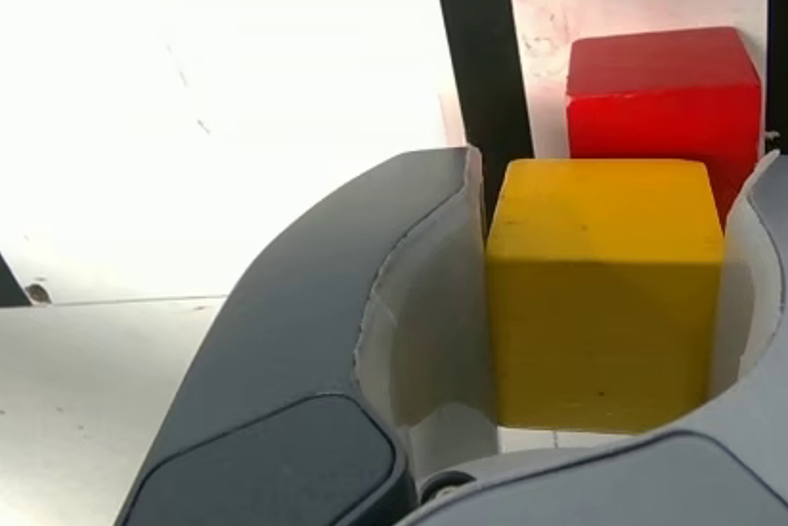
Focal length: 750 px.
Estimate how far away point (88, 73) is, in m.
0.21
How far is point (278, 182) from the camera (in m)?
0.22
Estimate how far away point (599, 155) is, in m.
0.16
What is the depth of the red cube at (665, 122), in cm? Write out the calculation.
Real span ≈ 4.0 cm
Edge pixels: (567, 122), (764, 122)
Span in pixels = 764 − 567 = 197 px
Depth = focal length × real span / span in pixels = 750 × 4.0 / 197 = 15.2 cm
